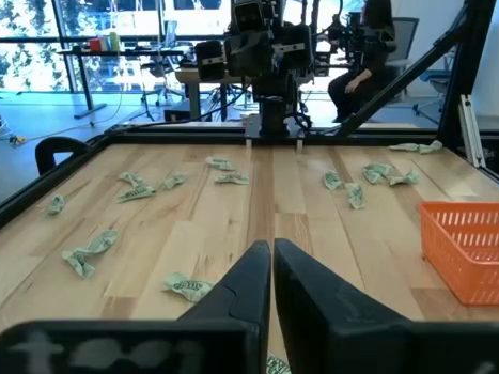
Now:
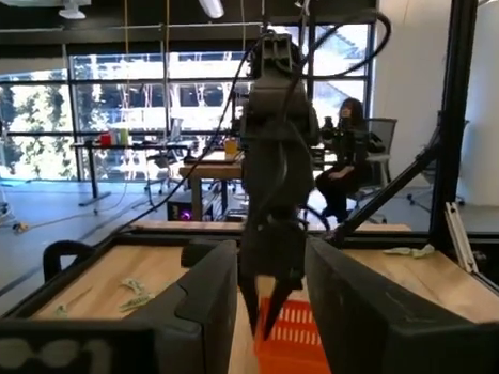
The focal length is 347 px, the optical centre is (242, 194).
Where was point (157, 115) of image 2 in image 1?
[150, 20]
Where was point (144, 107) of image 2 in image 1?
[135, 10]
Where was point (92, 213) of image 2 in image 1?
[88, 125]
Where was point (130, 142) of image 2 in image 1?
[122, 48]
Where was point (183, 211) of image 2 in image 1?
[181, 119]
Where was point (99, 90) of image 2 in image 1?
out of view
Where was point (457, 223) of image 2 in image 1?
[471, 117]
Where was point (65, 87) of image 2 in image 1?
out of view
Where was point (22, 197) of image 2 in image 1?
[15, 109]
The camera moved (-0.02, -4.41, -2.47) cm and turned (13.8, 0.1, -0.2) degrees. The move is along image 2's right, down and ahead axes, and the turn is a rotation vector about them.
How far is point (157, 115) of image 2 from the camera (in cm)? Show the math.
In image 1: (150, 20)
Lens distortion: small
With the camera's turn undone = (150, 20) rotated by (-13.8, -0.1, 0.2) degrees = (157, 115)
Parallax in x = 157 - 157 = 0 px, too small to triangulate
Depth ≈ 468.3 cm
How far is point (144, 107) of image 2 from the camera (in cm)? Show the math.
In image 1: (135, 10)
Lens distortion: small
With the camera's turn undone = (135, 10) rotated by (-13.8, -0.1, 0.2) degrees = (144, 106)
Parallax in y = 106 - 107 = -1 px, too small to triangulate
Depth ≈ 466.5 cm
